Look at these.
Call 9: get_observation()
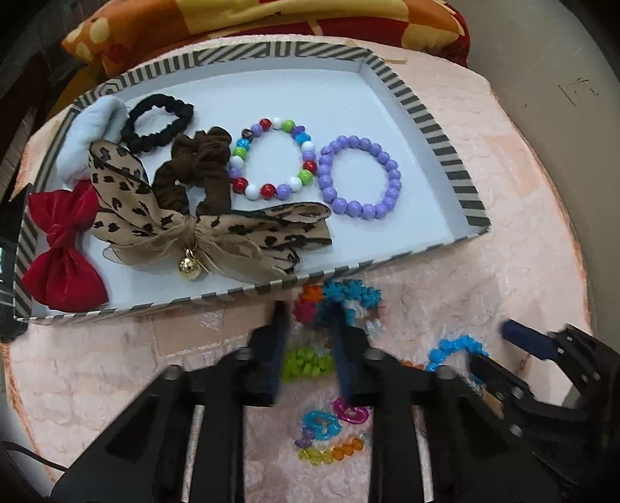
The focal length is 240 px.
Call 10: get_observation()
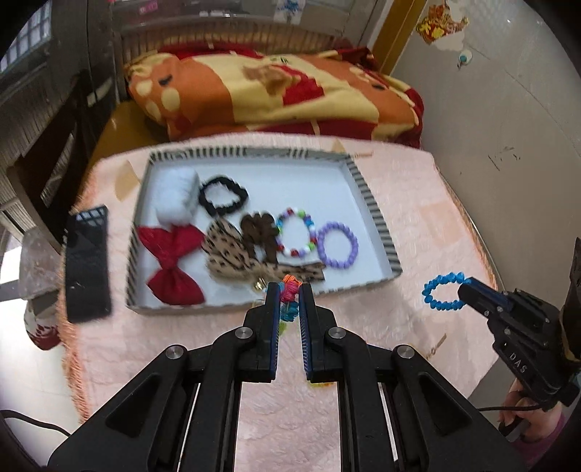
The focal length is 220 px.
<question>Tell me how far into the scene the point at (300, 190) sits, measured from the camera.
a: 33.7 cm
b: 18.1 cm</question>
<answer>a</answer>
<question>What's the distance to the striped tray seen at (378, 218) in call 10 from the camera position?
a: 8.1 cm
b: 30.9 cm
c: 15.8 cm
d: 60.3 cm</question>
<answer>b</answer>
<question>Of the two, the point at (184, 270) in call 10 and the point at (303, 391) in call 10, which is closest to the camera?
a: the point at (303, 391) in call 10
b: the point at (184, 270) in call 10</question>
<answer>a</answer>
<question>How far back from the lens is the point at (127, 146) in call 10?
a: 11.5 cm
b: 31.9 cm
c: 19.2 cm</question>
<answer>b</answer>
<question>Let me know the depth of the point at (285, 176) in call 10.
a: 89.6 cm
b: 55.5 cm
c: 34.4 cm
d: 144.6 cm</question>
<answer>c</answer>
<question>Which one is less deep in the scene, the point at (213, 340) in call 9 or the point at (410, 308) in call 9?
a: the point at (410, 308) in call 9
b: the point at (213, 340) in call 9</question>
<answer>b</answer>
